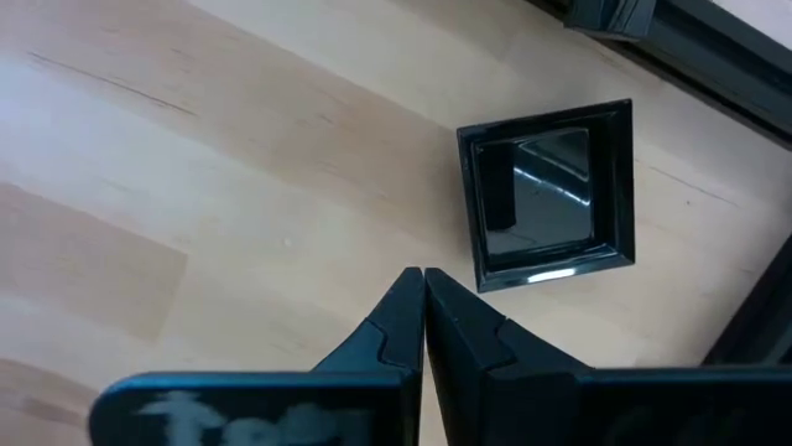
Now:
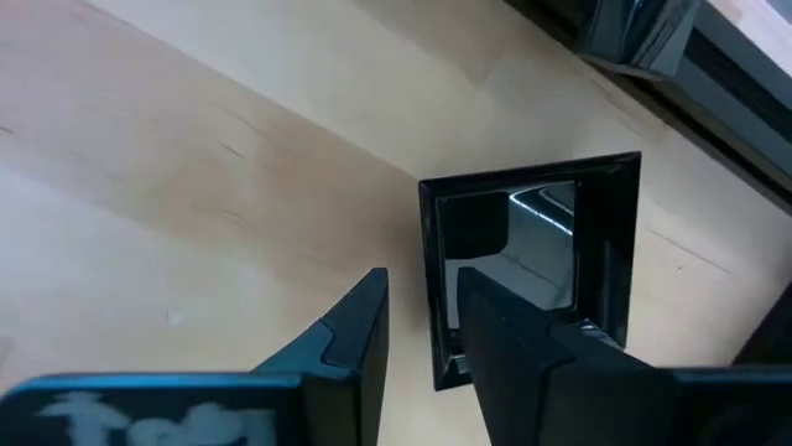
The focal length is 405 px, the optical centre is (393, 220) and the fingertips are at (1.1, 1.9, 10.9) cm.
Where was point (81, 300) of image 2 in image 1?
[229, 228]
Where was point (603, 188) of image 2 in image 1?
[604, 132]
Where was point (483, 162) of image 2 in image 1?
[508, 113]
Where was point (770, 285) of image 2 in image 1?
[780, 217]
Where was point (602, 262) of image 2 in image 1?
[611, 197]
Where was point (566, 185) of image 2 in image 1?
[574, 130]
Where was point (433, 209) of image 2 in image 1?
[469, 152]
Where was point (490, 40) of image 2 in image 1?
[504, 25]
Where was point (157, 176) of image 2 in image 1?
[278, 139]
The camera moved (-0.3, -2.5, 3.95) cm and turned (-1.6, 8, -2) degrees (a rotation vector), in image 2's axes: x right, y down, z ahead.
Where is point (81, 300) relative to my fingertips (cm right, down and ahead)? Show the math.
In image 1: (229, 228)
Lens distortion: small
Without the rotation = (229, 228) rotated by (1.6, -8, 2) degrees = (159, 210)
Shift in y = 210 − 300 = -90 px
Pixels from centre = 210 − 220 = -10 px
Depth = (focal length × move down − pixels from centre × move ahead) ÷ shift = (405 × (-2.5) − (-10) × 3.95) ÷ (-90) = (-1012.5 − (-39.5)) ÷ (-90) = -973 ÷ (-90) = 10.8 cm
Right of the camera ≈ -8.5 cm
Down from the camera ≈ 2.2 cm
From the fingertips = (right, down, depth) − fingertips = (-8.5, 2.2, 10.8) − (1.1, 1.9, 10.9) = (-9.6, 0.3, -0.1) cm
Would the fingertips close on that exact spot? no
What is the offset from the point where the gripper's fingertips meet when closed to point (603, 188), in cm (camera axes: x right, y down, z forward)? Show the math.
In image 1: (604, 132)
Lens distortion: small
Without the rotation = (604, 132) rotated by (1.6, -8, 2) degrees = (540, 132)
Shift in x = 540 − 603 = -63 px
Pixels from centre = 540 − 393 = 147 px
Depth = (focal length × move right − pixels from centre × move ahead) ÷ shift = (405 × (-0.3) − 147 × 3.95) ÷ (-63) = (-121.5 − 580.65) ÷ (-63) = -702.15 ÷ (-63) = 11.1 cm
Right of the camera = (x − centre x) × depth ÷ focal length = (603 − 393) × 11.1 ÷ 405 = 5.8 cm
Down from the camera = (y − centre y) × depth ÷ focal length = (188 − 220) × 11.1 ÷ 405 = -0.9 cm
From the fingertips = (right, down, depth) − fingertips = (5.8, -0.9, 11.1) − (1.1, 1.9, 10.9) = (4.7, -2.8, 0.2) cm
Would the fingertips close on that exact spot? no
